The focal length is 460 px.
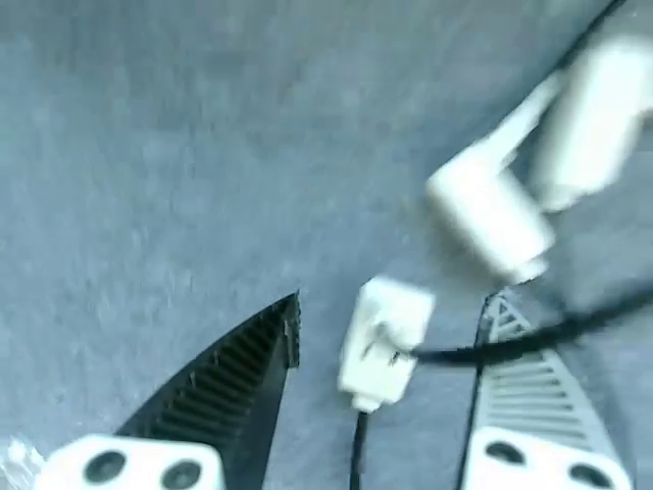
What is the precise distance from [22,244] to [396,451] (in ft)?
0.739

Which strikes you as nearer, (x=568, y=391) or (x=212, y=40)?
(x=568, y=391)

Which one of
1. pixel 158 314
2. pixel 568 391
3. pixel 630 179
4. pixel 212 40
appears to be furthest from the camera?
pixel 158 314

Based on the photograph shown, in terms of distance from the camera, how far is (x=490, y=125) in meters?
0.189

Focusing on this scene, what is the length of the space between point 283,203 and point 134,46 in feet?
0.340

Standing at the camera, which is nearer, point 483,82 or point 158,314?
point 483,82

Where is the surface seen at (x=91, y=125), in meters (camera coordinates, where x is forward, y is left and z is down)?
(0.232, 0.119, -0.061)

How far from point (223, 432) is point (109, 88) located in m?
0.200

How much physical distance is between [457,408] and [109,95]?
0.223 metres

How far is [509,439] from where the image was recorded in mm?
75

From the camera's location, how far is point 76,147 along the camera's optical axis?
0.236 meters

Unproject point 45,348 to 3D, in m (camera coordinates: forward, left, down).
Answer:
(0.260, 0.159, 0.058)

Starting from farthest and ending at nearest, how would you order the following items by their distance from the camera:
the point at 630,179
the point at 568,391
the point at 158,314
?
1. the point at 158,314
2. the point at 630,179
3. the point at 568,391

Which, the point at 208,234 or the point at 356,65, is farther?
the point at 208,234

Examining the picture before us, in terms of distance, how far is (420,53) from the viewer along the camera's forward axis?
0.191 metres

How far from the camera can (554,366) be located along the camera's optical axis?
96mm

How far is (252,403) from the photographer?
9.3cm

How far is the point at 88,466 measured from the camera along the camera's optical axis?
7.1 centimetres

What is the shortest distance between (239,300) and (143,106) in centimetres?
10.5

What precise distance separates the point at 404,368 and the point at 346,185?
8.3 cm

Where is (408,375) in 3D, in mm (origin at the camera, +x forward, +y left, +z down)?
(196, -34, 55)

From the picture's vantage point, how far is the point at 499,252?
0.554 ft

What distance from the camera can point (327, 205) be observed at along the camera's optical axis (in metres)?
0.210
